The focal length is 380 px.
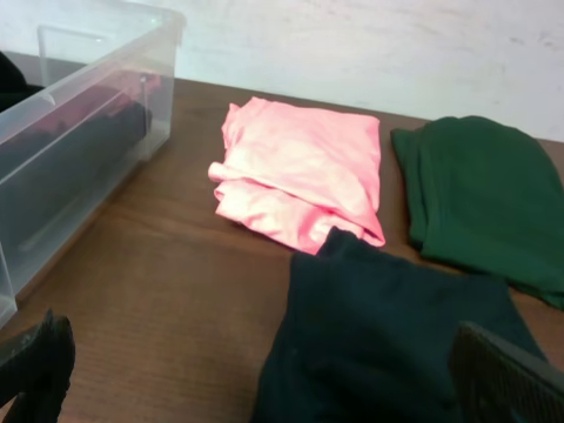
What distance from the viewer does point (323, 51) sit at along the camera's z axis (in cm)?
55.9

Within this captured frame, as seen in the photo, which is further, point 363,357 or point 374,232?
point 374,232

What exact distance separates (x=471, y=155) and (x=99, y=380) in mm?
404

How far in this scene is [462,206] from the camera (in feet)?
1.174

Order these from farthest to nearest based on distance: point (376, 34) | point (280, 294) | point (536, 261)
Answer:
point (376, 34)
point (536, 261)
point (280, 294)

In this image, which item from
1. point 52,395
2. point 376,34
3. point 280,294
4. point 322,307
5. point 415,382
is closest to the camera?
point 52,395

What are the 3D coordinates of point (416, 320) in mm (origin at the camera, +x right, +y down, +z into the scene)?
(91, 74, 265)

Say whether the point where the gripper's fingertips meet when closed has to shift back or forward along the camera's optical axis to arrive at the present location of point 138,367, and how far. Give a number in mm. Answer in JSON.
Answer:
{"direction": "forward", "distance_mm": 141}

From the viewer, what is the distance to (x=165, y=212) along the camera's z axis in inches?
13.73

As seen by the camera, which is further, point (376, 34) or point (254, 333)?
point (376, 34)

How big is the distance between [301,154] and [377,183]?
8.6cm

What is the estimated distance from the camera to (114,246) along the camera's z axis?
0.308 metres

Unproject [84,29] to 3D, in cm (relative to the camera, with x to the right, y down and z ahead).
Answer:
(-30.5, -27.9, 56.4)

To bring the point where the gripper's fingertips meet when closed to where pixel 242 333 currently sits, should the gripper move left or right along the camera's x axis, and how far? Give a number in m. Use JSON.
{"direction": "left", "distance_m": 0.022}

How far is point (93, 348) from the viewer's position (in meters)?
0.239

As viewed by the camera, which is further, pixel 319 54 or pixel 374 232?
pixel 319 54

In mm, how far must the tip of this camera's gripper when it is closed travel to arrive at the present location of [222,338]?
177

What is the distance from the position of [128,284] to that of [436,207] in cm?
27.0

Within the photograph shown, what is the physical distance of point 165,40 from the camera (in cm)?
35.1

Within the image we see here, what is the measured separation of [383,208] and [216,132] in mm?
224

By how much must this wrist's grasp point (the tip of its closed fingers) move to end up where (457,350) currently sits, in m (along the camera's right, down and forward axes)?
(0.049, 0.000, 0.001)

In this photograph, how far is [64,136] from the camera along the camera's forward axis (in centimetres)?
24.7

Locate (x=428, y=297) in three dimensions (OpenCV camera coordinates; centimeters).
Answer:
(10.7, 6.4, 28.6)

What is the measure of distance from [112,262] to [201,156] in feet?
0.568

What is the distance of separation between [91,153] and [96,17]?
0.381 metres

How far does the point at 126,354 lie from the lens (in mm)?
240

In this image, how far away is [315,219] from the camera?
0.335 m
